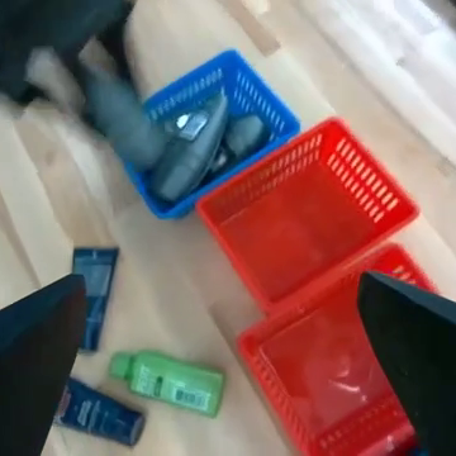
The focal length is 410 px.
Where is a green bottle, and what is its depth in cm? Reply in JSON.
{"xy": [165, 379], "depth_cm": 34.2}
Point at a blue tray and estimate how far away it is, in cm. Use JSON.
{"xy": [227, 75], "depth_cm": 41.8}
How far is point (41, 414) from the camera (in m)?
0.082
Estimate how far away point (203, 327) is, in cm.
38.1
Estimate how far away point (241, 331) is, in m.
0.375
